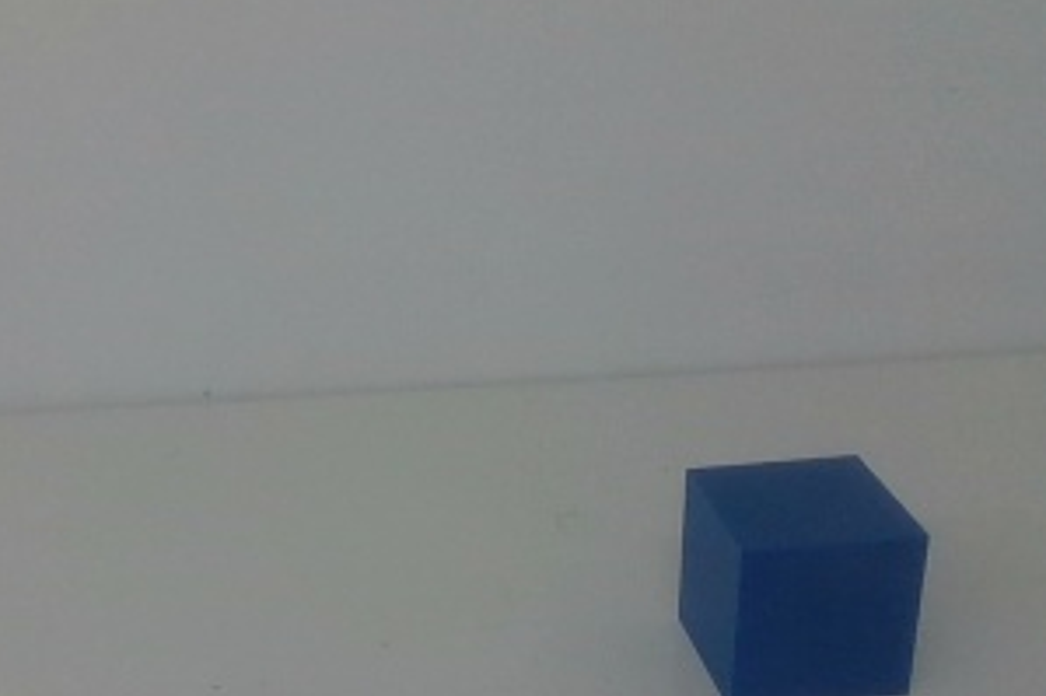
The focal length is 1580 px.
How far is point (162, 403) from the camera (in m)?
0.641
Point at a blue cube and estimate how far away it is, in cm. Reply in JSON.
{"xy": [802, 540], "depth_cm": 42.3}
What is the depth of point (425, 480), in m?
0.572
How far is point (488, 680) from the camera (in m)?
0.458
